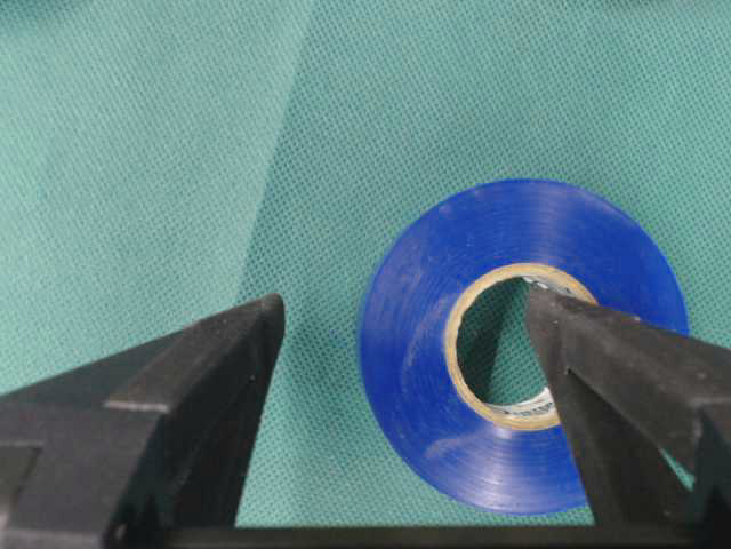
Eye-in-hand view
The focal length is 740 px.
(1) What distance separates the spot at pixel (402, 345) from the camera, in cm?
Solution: 16.4 centimeters
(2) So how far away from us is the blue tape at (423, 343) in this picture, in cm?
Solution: 16.4 centimeters
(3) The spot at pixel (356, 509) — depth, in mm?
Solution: 180 millimeters
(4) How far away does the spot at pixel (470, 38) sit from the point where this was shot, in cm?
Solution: 18.3 centimeters
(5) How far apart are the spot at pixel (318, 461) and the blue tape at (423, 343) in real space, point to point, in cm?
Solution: 4.1 centimeters
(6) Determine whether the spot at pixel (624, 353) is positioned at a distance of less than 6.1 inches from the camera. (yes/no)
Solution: Yes
